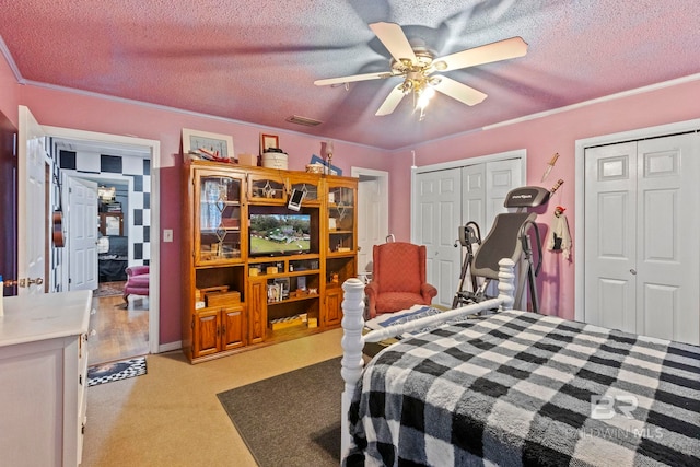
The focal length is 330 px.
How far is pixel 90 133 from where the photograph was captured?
2.86 metres

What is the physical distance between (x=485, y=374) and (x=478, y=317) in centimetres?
77

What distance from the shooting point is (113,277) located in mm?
6820

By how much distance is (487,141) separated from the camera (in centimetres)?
383

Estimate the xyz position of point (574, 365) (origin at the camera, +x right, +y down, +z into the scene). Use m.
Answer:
(0.82, 0.48, 1.21)

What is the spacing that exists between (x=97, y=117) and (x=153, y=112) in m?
0.44

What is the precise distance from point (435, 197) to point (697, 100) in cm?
247

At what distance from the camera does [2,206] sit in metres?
2.04

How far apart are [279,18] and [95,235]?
6.42m

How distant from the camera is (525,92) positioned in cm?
282

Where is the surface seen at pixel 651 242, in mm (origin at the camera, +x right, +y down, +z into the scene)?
(2489, 72, 2756)

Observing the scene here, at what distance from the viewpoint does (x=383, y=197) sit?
504cm

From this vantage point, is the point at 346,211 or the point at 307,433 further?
the point at 346,211

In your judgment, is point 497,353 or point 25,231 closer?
point 497,353

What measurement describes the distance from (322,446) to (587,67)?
3.05m

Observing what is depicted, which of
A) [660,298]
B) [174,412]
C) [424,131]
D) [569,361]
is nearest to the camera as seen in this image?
[569,361]

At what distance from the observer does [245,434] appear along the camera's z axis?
2.02 meters

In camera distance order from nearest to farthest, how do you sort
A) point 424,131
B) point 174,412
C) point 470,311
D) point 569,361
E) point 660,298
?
point 569,361
point 470,311
point 174,412
point 660,298
point 424,131

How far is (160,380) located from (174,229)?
1388 millimetres

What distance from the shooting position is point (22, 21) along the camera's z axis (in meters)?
1.83

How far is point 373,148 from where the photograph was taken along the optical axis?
4816 millimetres

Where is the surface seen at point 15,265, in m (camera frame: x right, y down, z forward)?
(-2.31, 0.22, 2.31)

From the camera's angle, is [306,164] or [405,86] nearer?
[405,86]
